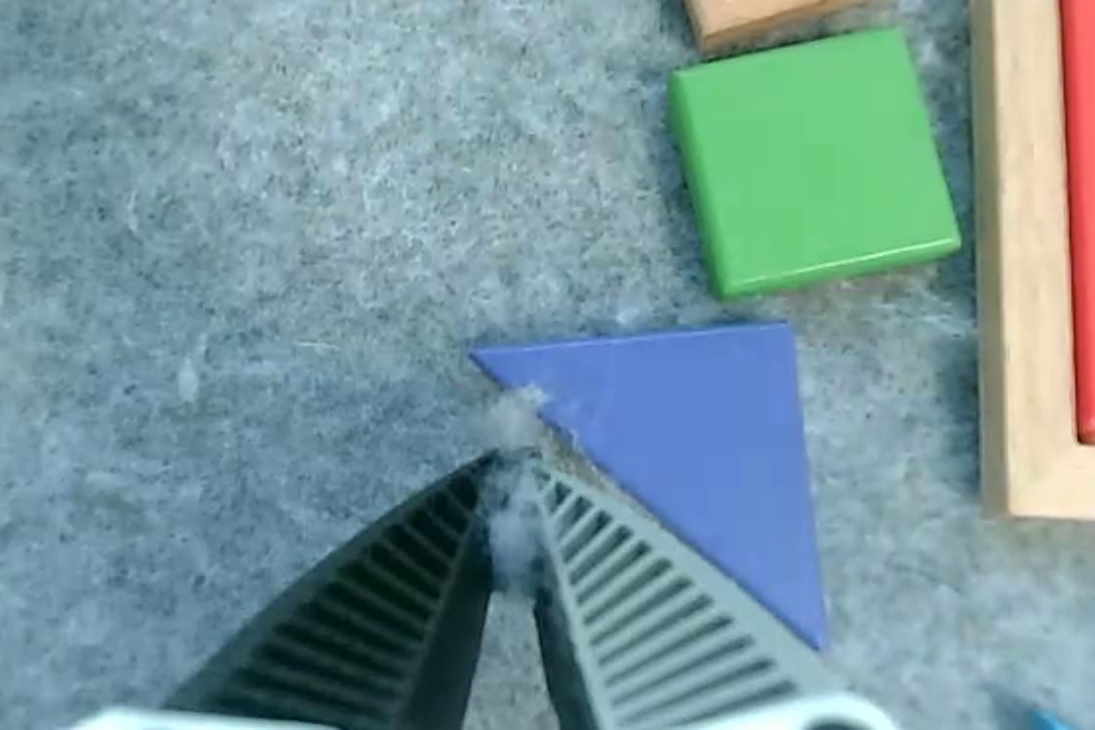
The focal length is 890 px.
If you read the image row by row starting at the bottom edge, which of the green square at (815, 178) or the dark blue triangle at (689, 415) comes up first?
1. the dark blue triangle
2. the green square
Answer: 1.
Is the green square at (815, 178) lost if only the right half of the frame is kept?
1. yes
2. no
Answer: 2.
